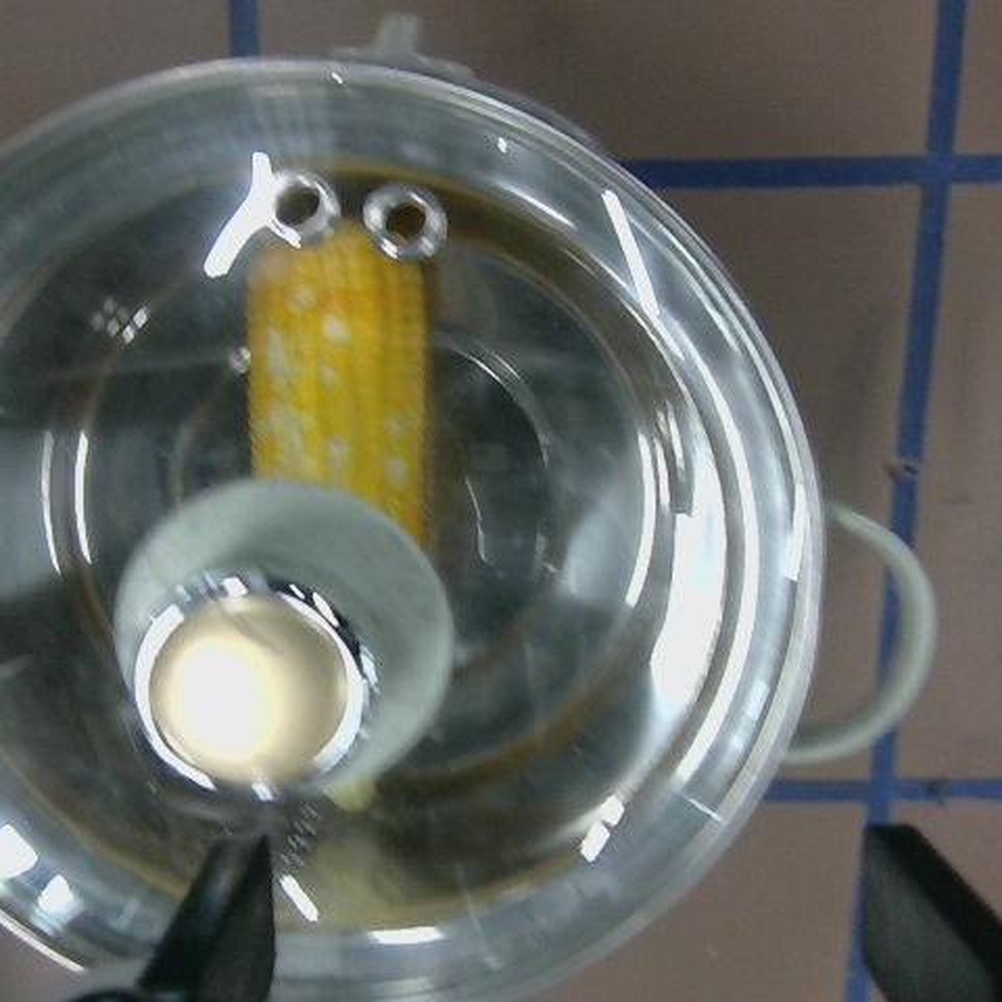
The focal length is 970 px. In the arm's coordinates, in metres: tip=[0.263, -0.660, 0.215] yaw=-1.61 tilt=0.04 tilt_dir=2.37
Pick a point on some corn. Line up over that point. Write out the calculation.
Corn: pixel (339, 324)
Spot straight below the gripper: (536, 599)
Gap right in the picture ≈ -0.052 m
Gap up in the picture ≈ 0.092 m
Picture right, in the arm's axes = (cos(yaw), sin(yaw)) = (cos(-1.61), sin(-1.61)) = (-0.039, -0.999)
Picture up, in the arm's axes = (-sin(yaw), cos(yaw)) = (0.999, -0.039)
Move = gap right * picture right + gap up * picture up = -0.052 * (-0.039, -0.999) + 0.092 * (0.999, -0.039) = (0.094, 0.048) m
Target = tip + move = (0.263, -0.660) + (0.094, 0.048) = (0.357, -0.612) m
Distance to move = sqrt(0.094^2 + 0.048^2) = 0.106 m
Lined up to begin with (within 0.02 m)? 0.106 >= 0.02, so no
